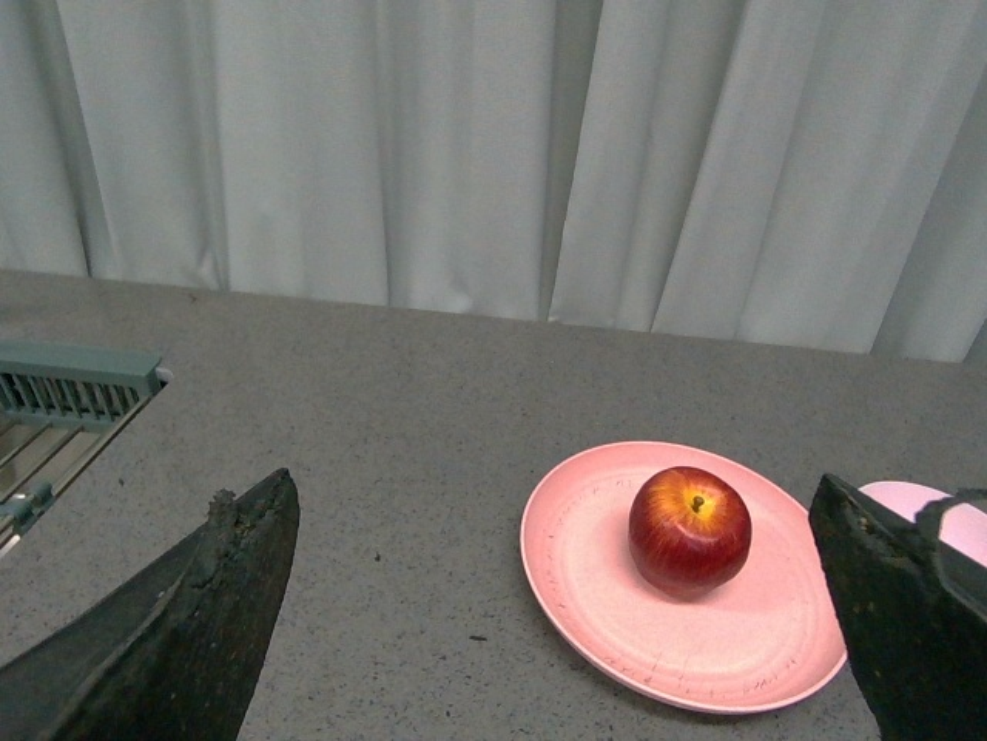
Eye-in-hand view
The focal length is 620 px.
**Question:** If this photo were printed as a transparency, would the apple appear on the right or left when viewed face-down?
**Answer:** left

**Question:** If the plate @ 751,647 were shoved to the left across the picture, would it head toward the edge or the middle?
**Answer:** the middle

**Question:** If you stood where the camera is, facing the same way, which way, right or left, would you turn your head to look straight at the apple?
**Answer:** right

